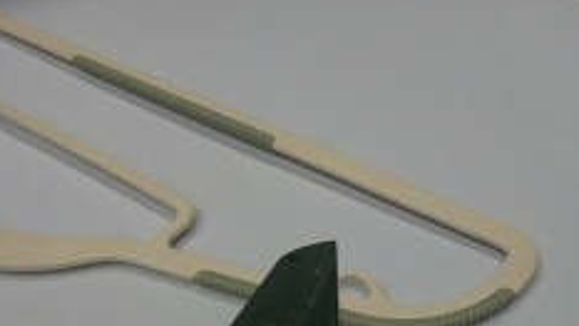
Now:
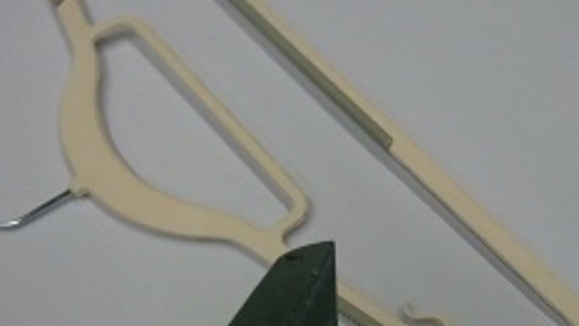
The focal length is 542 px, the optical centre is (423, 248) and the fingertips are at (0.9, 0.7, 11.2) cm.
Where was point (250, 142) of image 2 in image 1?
[125, 173]
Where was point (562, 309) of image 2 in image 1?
[489, 237]
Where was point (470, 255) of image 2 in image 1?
[377, 215]
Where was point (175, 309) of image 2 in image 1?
out of view
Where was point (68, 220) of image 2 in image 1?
out of view
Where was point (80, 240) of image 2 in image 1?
out of view
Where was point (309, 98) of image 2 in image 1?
[183, 128]
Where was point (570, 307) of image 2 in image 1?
[495, 232]
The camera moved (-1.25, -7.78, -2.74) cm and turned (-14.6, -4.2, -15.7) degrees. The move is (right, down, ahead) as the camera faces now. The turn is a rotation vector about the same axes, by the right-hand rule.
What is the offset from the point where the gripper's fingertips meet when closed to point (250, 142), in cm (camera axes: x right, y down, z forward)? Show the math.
Match in image 1: (125, 173)
Lens distortion: small
Corrected for the turn = (125, 173) rotated by (14.6, 4.2, 15.7) degrees = (203, -49)
Disparity in y = -49 - 142 = -191 px
Pixels from centre = -49 - 248 = -297 px
Depth = (focal length × move down - pixels from centre × move ahead) / disparity = (542 × (-7.78) - (-297) × (-2.74)) / (-191) = (-4216.76 - 813.78) / (-191) = -5030.54 / (-191) = 26.3 cm
Right of the camera = (x - centre x) × depth / focal length = (250 - 423) × 26.3 / 542 = -8.4 cm
Down from the camera = (y - centre y) × depth / focal length = (142 - 248) × 26.3 / 542 = -5.1 cm
From the fingertips = (right, down, depth) - fingertips = (-8.4, -5.1, 26.3) - (0.9, 0.7, 11.2) = (-9.3, -5.8, 15.1) cm
Between the fingers? no
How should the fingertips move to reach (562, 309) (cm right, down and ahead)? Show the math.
Match in image 1: (489, 237)
Lens distortion: small
Corrected for the turn = (489, 237) rotated by (14.6, 4.2, 15.7) degrees = (552, 121)
Disparity in y = 121 - 309 = -188 px
Pixels from centre = 121 - 248 = -127 px
Depth = (focal length × move down - pixels from centre × move ahead) / disparity = (542 × (-7.78) - (-127) × (-2.74)) / (-188) = (-4216.76 - 347.98) / (-188) = -4564.74 / (-188) = 24.3 cm
Right of the camera = (x - centre x) × depth / focal length = (562 - 423) × 24.3 / 542 = 6.2 cm
Down from the camera = (y - centre y) × depth / focal length = (309 - 248) × 24.3 / 542 = 2.7 cm
From the fingertips = (right, down, depth) - fingertips = (6.2, 2.7, 24.3) - (0.9, 0.7, 11.2) = (5.3, 2.0, 13.1) cm
Between the fingers? no
